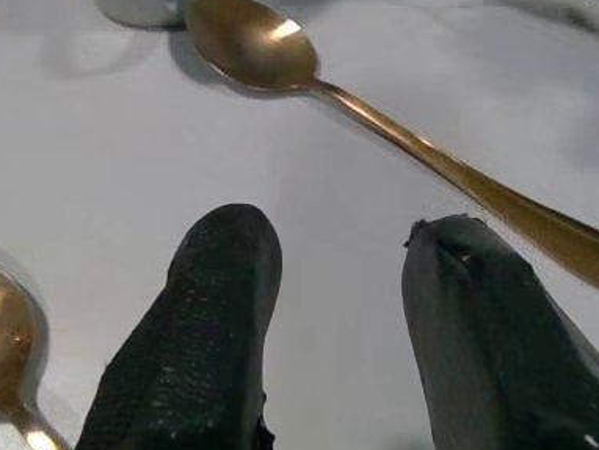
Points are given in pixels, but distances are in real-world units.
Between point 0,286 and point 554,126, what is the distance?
0.191m

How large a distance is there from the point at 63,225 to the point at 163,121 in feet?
0.179

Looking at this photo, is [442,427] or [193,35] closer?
[442,427]

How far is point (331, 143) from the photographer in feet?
0.742

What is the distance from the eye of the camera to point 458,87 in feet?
0.788

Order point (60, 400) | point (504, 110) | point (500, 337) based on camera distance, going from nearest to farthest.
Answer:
point (500, 337), point (60, 400), point (504, 110)

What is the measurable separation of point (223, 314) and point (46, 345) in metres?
0.136

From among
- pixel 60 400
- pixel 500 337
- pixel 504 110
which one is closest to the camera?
pixel 500 337

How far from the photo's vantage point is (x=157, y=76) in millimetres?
253

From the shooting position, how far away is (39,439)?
0.169 m

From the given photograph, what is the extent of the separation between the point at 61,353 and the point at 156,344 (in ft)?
0.433

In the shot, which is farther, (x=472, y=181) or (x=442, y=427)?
(x=472, y=181)

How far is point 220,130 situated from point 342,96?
47mm

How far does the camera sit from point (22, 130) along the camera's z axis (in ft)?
0.788

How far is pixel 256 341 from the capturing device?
0.071 metres

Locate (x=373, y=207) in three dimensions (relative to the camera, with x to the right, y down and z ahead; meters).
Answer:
(0.024, -0.006, 0.208)

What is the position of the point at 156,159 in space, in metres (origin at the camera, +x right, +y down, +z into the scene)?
(-0.052, -0.024, 0.227)

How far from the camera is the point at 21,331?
0.605 feet

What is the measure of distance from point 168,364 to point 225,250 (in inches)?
0.83

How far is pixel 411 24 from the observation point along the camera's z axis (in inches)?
10.45

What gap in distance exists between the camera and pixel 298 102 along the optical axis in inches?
9.41

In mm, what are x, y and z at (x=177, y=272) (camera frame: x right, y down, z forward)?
(-15, 6, 79)
